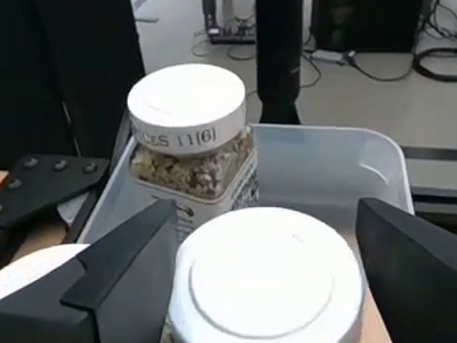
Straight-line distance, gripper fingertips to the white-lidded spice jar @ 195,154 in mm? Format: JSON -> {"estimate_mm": 53}
